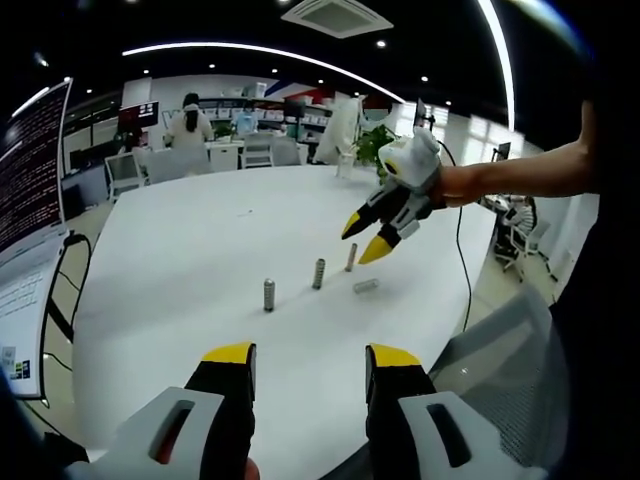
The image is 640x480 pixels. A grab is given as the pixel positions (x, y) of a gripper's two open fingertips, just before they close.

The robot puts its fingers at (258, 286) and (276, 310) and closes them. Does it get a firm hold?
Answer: Yes

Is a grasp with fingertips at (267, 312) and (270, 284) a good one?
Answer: Yes

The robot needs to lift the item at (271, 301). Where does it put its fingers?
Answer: [[251, 294], [288, 297]]

